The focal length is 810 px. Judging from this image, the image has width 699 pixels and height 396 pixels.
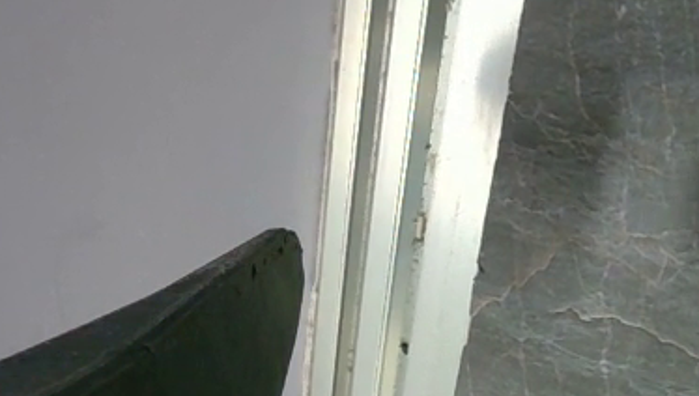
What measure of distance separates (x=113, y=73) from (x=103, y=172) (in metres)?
0.025

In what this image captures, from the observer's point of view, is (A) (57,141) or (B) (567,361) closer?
(B) (567,361)

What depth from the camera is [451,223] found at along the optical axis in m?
0.198

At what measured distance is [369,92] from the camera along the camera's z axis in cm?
24.3

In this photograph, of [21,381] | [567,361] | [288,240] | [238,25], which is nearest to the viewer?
[21,381]

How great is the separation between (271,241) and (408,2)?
8.8 centimetres

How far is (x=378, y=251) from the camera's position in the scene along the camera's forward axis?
0.247 m

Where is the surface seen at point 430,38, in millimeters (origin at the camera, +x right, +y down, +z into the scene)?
(20, -39, 195)

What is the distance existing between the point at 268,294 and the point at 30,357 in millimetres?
41

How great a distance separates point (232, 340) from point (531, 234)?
0.250 feet

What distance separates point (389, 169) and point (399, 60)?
3.4cm

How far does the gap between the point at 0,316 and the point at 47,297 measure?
0.011m

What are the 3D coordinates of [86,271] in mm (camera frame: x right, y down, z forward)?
(-62, 18, 220)

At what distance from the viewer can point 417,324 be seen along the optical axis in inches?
9.05

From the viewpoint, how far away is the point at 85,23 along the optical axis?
0.191 meters

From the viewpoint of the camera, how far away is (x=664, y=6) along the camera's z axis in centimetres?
13.7

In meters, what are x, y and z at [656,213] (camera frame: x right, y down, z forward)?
(0.060, 0.003, 0.152)

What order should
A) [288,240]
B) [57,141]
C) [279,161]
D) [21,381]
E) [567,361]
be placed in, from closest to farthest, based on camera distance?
1. [21,381]
2. [288,240]
3. [567,361]
4. [57,141]
5. [279,161]

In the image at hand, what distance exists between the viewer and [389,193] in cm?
23.5

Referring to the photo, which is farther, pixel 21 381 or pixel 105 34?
pixel 105 34

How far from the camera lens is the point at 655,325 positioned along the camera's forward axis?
0.524 ft

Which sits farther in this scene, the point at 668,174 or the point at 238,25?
the point at 238,25

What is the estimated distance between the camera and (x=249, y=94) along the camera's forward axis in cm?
23.9
